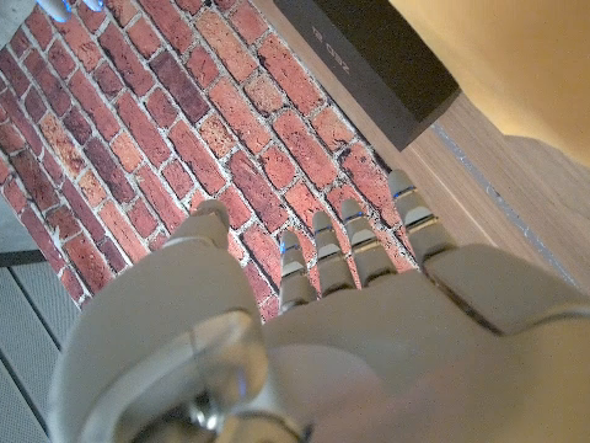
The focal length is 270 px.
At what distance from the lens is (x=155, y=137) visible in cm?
67.4

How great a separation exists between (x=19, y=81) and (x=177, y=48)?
1.556 ft

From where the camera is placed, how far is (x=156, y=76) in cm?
67.1

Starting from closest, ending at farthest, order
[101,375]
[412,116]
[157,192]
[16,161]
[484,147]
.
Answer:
[101,375] < [412,116] < [484,147] < [157,192] < [16,161]

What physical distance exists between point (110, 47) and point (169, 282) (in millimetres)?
879

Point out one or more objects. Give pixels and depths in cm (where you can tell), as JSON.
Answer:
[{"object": "felt", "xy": [564, 74]}, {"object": "box", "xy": [369, 55], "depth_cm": 20.0}]

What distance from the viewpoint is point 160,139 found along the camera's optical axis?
2.203 feet

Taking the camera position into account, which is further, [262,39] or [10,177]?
[10,177]

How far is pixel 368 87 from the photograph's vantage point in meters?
0.228

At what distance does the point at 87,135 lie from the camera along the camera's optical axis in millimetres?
716

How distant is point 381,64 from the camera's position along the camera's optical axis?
0.649 ft

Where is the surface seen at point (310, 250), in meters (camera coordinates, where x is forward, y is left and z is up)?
(0.597, -0.034, -0.059)

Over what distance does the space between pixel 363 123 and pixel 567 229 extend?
13.88 inches

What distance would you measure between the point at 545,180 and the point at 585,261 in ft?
0.282

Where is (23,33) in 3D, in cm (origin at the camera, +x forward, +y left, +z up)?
(75.3, 71.7, 45.5)

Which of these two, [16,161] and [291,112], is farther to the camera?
[16,161]

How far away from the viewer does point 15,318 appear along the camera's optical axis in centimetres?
121.8

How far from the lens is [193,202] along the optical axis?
65.6 cm
